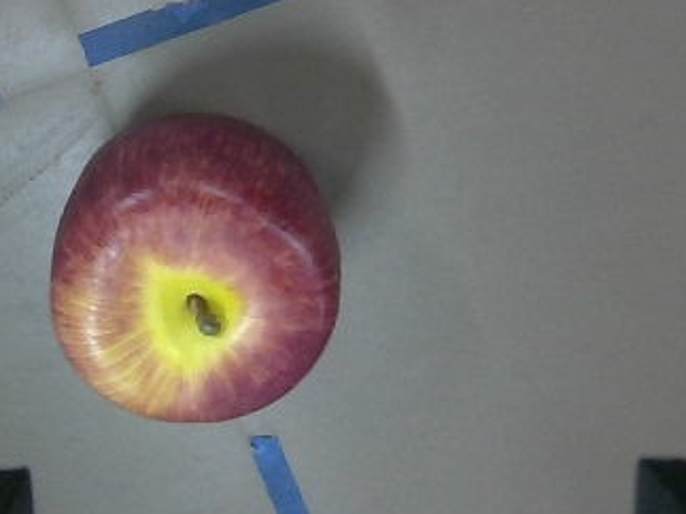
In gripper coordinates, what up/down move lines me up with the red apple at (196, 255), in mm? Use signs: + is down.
-20
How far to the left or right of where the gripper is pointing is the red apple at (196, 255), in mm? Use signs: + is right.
-26
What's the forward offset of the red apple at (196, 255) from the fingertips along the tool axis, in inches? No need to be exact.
3
